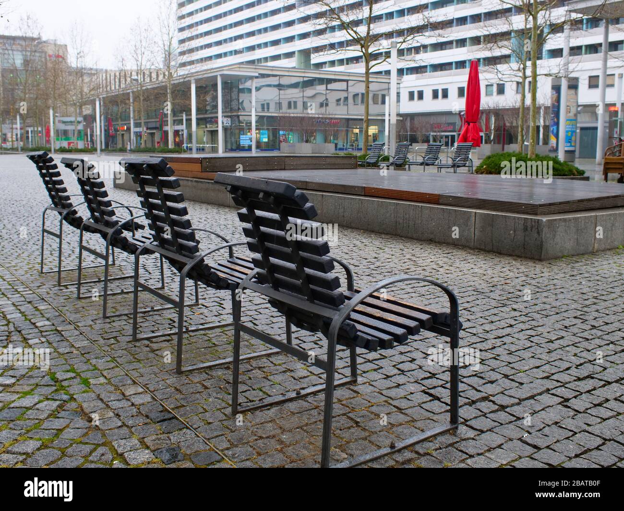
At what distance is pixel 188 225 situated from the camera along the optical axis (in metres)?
4.87

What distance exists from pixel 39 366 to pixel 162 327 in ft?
3.88

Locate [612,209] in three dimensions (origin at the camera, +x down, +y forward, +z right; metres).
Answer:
(-0.64, 9.81, 4.16)

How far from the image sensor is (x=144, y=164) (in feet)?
16.1

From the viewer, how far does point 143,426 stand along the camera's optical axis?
3793 millimetres

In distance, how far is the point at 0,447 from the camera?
3.52m

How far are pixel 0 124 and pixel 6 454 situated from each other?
244 ft

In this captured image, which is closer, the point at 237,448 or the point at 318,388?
the point at 237,448

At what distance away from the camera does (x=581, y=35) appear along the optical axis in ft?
211

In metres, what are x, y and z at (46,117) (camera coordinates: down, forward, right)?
(-12.72, 65.19, -24.44)

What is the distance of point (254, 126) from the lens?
46.7m

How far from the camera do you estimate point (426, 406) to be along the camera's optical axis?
4.11 metres

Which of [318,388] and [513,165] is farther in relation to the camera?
[513,165]

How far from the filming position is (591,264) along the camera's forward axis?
8.43 meters

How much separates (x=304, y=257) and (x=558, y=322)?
318 cm

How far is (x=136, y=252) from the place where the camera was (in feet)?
18.2

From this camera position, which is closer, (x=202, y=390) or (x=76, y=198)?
(x=202, y=390)

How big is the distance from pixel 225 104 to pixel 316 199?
43978mm

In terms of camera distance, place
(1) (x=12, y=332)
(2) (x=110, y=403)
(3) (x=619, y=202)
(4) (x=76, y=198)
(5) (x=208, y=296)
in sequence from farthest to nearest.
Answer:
(4) (x=76, y=198) > (3) (x=619, y=202) > (5) (x=208, y=296) > (1) (x=12, y=332) > (2) (x=110, y=403)

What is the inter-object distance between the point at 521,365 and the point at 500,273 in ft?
10.7

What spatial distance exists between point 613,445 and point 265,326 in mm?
2898

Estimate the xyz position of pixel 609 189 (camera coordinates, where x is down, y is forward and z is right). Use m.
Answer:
(-1.04, 11.24, 4.73)
